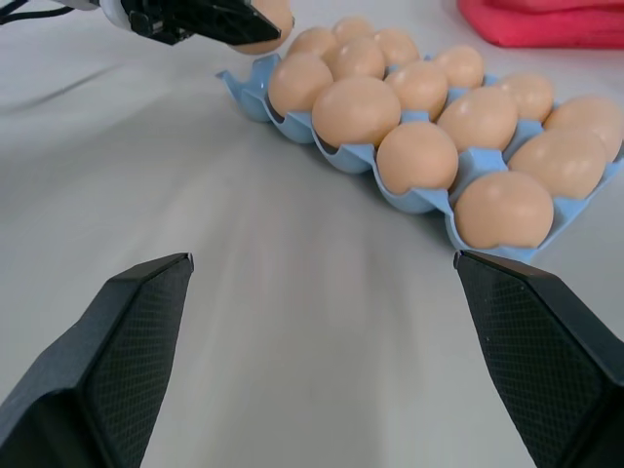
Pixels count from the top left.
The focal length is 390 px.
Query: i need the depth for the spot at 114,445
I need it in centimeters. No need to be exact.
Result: Close to 6 cm.
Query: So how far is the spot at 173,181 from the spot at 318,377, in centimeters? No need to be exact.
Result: About 16 cm apart.
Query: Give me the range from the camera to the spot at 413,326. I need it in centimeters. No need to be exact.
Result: Around 17 cm.
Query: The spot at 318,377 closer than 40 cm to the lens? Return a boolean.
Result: true
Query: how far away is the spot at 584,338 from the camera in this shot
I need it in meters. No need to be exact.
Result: The camera is 0.06 m from the spot at 584,338.
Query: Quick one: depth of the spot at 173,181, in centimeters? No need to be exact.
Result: It's roughly 24 cm from the lens.
